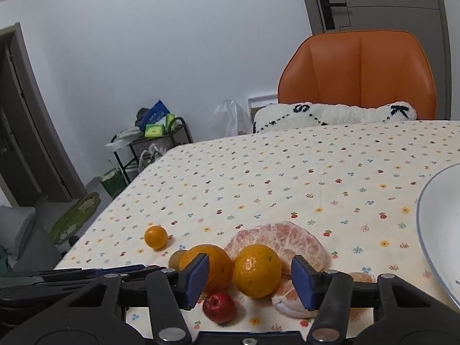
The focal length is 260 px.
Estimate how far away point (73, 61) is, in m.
1.72
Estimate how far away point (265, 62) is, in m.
1.51
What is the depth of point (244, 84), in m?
1.63
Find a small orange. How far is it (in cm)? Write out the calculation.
Location: (155, 236)
Endpoints: (147, 228), (165, 246)
Size in the image = √((165 − 147)² + (246 − 228)²) = 25 px
True size ≈ 2.7 cm
Depth = focal length × true size / size in the image = 260 × 2.7 / 25 = 28.1 cm
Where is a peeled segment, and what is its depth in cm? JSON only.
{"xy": [289, 298], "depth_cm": 16.7}
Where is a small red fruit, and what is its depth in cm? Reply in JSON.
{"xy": [219, 307], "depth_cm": 17.6}
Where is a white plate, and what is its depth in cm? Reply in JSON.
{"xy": [459, 211], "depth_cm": 18.4}
